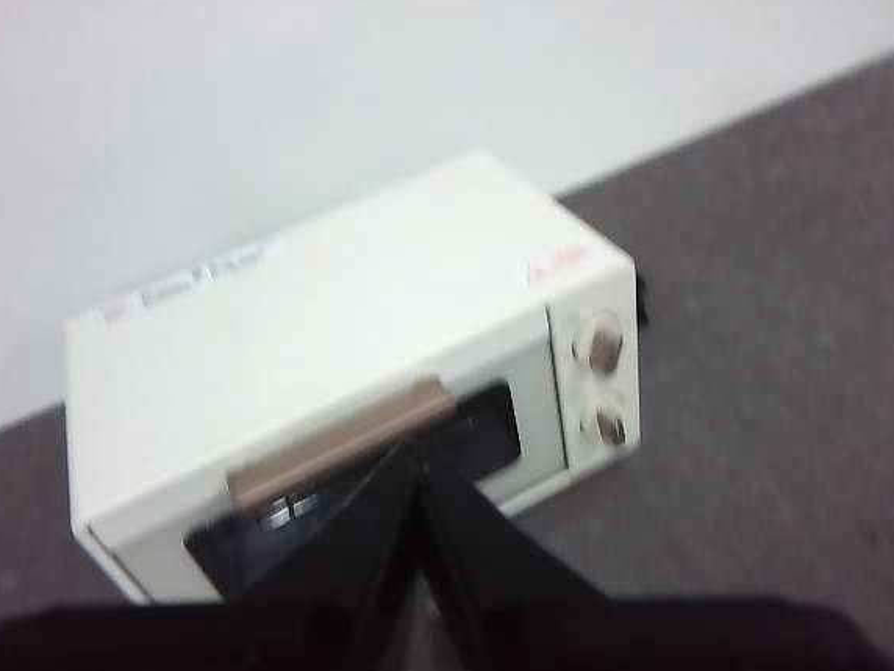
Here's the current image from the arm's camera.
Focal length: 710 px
Determine whether the oven near (357, 368) is within 580 mm of the end-effector fingertips. Answer yes or no. Answer: Yes
